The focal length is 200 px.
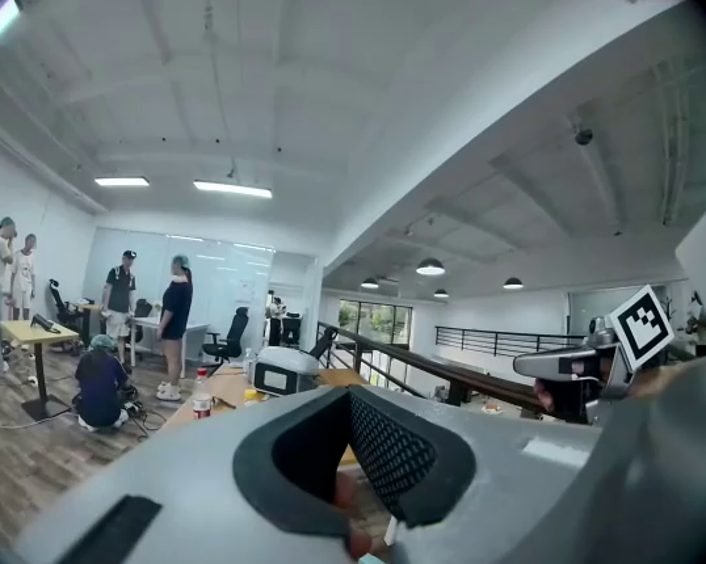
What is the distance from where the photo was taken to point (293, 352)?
39.16 inches

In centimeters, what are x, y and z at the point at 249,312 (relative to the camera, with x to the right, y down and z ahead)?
(-194.5, 58.1, 345.9)

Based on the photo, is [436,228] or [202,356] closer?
[202,356]

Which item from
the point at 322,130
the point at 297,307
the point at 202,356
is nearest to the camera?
the point at 322,130

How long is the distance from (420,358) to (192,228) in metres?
4.51

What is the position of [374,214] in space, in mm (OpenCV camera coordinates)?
(224, -699, 1979)

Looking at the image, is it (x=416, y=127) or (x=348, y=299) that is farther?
(x=348, y=299)

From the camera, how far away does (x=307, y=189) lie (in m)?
3.71

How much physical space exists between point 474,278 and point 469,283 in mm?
277

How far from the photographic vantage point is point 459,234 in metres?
4.66

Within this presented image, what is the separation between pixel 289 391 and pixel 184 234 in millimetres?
4133

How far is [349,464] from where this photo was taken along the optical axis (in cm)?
52.0

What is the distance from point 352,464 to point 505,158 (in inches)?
150.62

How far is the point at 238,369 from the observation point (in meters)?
1.18

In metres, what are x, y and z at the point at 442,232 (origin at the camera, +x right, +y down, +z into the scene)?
(2.291, -1.261, 4.735)

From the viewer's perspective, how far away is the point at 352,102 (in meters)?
2.02

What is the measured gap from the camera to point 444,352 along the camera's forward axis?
7572mm

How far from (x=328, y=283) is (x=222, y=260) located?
390.6cm

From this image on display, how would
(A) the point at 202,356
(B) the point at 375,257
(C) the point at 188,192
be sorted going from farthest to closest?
(B) the point at 375,257 → (C) the point at 188,192 → (A) the point at 202,356

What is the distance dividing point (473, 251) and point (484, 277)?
1.18 meters

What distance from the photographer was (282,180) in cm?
343.7

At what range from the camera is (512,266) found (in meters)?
5.15

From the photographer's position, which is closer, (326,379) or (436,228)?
(326,379)
